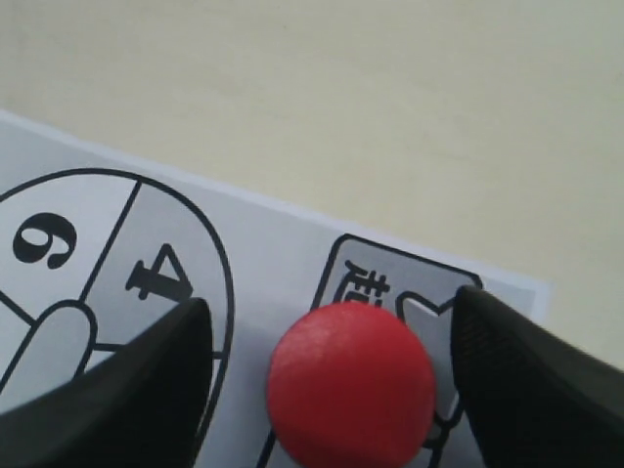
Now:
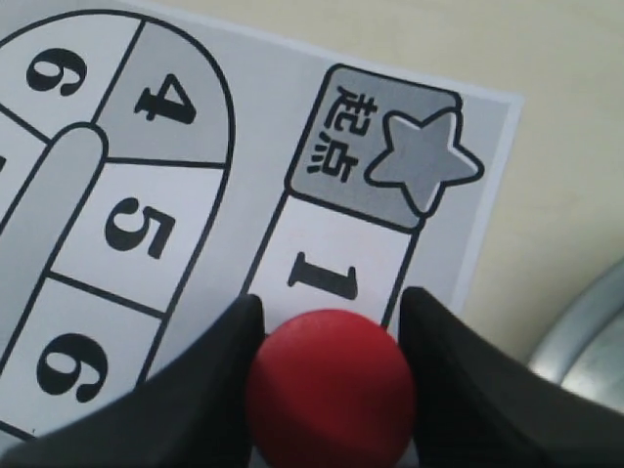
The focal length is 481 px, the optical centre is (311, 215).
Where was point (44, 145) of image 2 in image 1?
[28, 327]
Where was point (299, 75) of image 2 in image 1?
[304, 247]
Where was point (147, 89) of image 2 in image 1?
[140, 262]
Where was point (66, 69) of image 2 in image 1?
[55, 238]
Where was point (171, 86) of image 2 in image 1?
[166, 258]
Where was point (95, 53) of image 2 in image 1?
[86, 219]
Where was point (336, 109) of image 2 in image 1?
[345, 288]
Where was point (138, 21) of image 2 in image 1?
[134, 181]
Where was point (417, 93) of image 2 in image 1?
[432, 271]
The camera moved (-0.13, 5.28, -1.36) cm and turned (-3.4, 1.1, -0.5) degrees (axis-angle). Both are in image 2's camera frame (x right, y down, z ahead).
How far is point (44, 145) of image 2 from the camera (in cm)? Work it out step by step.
In image 1: (28, 327)
Lens distortion: small
Corrected for the turn = (28, 327) rotated by (3.4, -1.1, 0.5) degrees = (18, 296)
Disparity in y = 296 - 145 = 151 px
Pixels from centre = 296 - 215 = 81 px
Depth = (focal length × move down - pixels from centre × move ahead) / disparity = (481 × 5.28 - 81 × (-1.36)) / 151 = (2539.68 - (-110.16)) / 151 = 2649.84 / 151 = 17.5 cm
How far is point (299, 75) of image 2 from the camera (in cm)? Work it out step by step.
In image 1: (304, 247)
Lens distortion: small
Corrected for the turn = (304, 247) rotated by (3.4, -1.1, 0.5) degrees = (295, 218)
Disparity in y = 218 - 75 = 143 px
Pixels from centre = 218 - 215 = 3 px
Depth = (focal length × move down - pixels from centre × move ahead) / disparity = (481 × 5.28 - 3 × (-1.36)) / 143 = (2539.68 - (-4.08)) / 143 = 2543.76 / 143 = 17.8 cm
